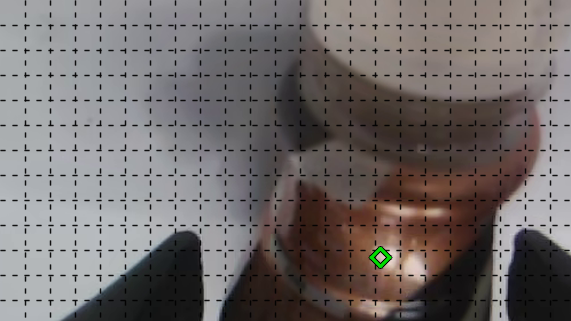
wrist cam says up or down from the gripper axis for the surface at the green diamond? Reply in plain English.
To face the surface at the green diamond head-on, the arm should shift in its camera frame up.
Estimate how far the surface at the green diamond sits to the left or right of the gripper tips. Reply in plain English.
The side-to-side move that centers the gripper on the surface at the green diamond is 0.3 cm to the right.
